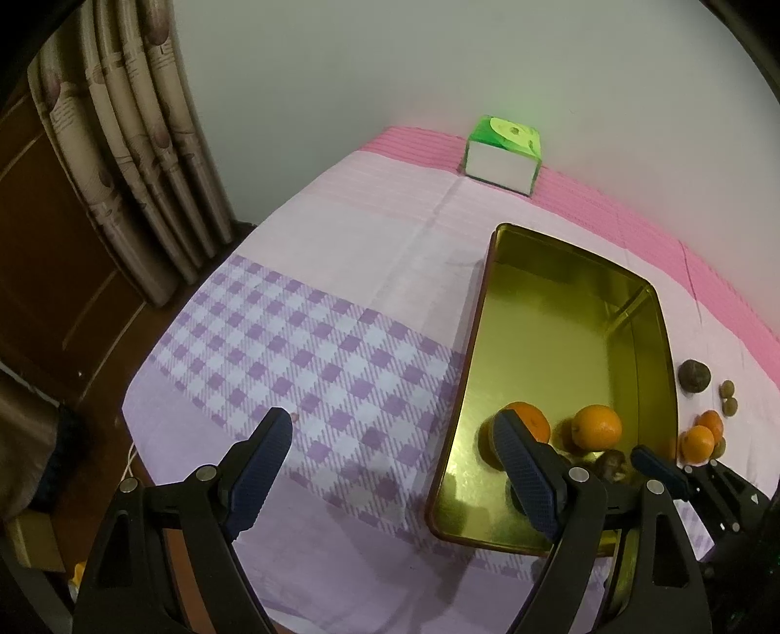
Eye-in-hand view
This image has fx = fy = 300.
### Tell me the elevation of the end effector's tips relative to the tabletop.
6.7 centimeters

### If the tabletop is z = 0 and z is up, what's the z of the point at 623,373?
0.0 centimeters

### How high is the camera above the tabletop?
19.7 centimeters

